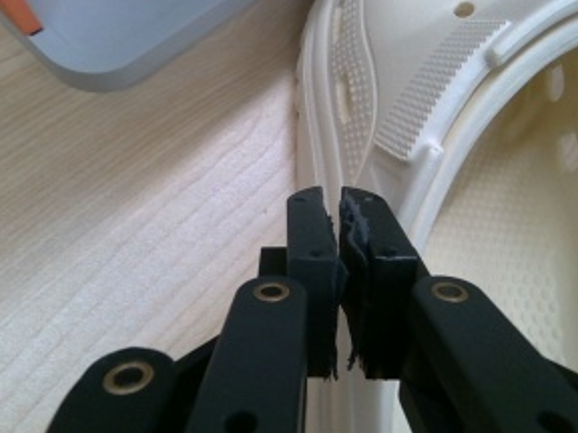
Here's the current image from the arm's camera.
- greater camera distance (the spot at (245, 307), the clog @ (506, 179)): clog @ (506, 179)
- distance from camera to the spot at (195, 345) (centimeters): 15
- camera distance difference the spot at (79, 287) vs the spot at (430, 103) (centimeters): 5
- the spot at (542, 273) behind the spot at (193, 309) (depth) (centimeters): 3
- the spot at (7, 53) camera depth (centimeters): 17
